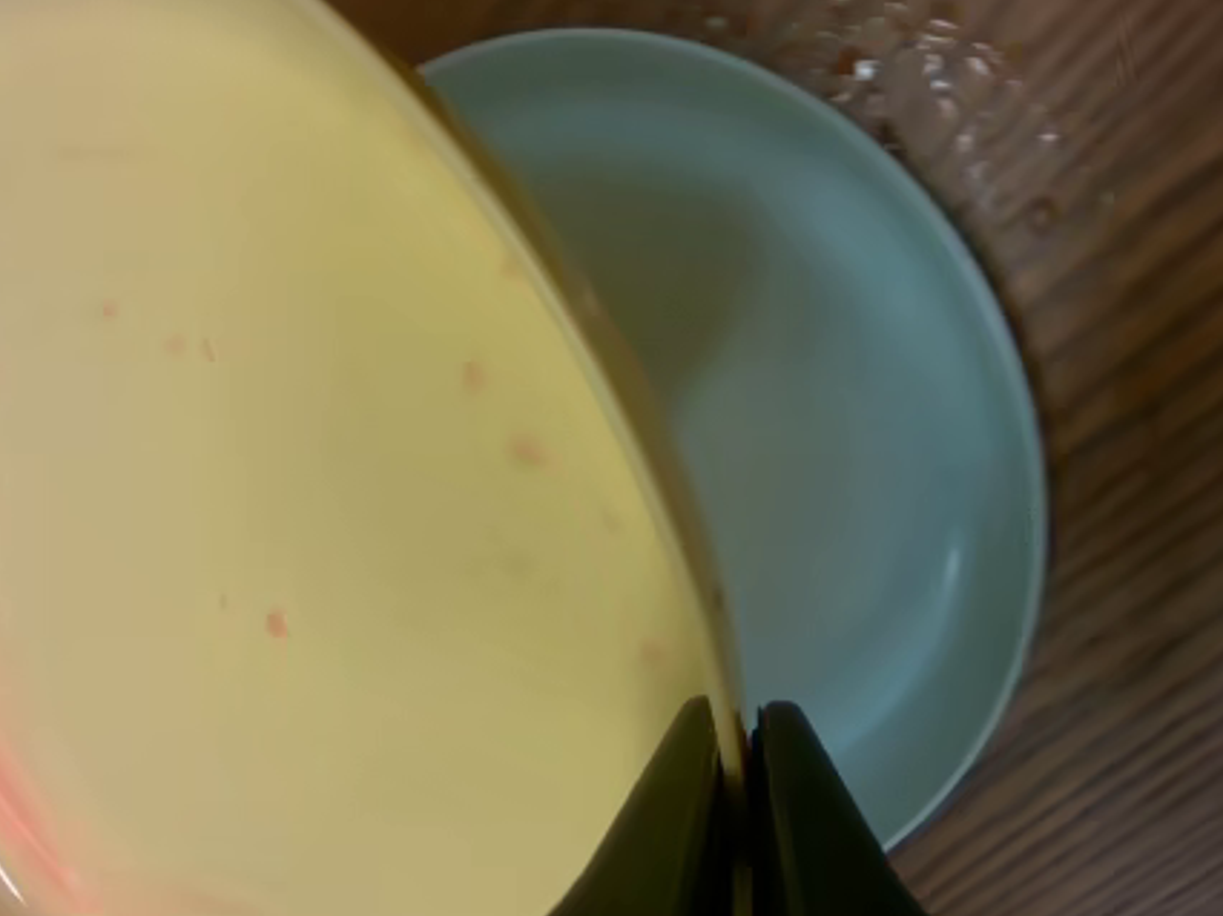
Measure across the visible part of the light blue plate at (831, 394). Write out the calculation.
True size ≈ 16.0 cm
Opposite edges: (632, 31), (987, 740)
Size in the image = √((987 − 632)² + (740 − 31)²) = 793 px
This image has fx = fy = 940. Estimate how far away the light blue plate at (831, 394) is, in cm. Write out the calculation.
Distance = focal length × true size / size in the image = 940 × 16.0 / 793 = 19.0 cm
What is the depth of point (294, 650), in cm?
13.0
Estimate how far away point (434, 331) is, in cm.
10.9
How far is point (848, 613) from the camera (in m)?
0.196
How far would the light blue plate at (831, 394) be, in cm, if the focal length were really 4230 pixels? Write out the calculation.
Distance = focal length × true size / size in the image = 4230 × 16.0 / 793 = 85.3 cm
